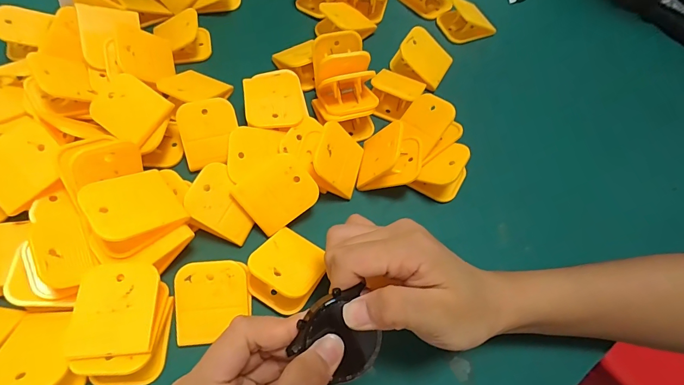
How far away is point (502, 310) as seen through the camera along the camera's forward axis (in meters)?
0.213

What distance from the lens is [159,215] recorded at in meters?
0.244

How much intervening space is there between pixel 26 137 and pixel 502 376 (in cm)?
37.3

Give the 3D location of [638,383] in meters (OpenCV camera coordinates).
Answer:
(0.409, 0.264, 0.500)

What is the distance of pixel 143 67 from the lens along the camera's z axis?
311mm

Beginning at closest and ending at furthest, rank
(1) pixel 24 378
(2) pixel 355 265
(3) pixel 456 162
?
(2) pixel 355 265
(1) pixel 24 378
(3) pixel 456 162

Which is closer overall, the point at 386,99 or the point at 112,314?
the point at 112,314

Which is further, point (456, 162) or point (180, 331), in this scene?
point (456, 162)

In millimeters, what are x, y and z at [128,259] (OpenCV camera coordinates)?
(-143, 45, 242)

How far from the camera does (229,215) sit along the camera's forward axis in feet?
0.902

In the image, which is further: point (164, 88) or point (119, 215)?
point (164, 88)

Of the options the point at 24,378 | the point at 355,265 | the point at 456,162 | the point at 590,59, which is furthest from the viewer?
the point at 590,59

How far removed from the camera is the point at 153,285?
23.7 cm

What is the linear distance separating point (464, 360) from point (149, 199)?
246 mm

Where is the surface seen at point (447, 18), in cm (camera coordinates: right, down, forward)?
(11.9, -19.8, 41.1)

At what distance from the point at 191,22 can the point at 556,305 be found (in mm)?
388

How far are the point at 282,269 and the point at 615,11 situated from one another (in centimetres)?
54.4

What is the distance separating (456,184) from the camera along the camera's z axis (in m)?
0.313

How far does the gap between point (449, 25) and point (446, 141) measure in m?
0.178

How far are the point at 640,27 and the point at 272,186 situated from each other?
49.9 cm

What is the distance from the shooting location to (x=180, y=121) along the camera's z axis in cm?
29.7

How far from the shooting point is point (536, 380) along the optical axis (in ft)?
0.825

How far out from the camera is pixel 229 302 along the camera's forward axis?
24.4 centimetres
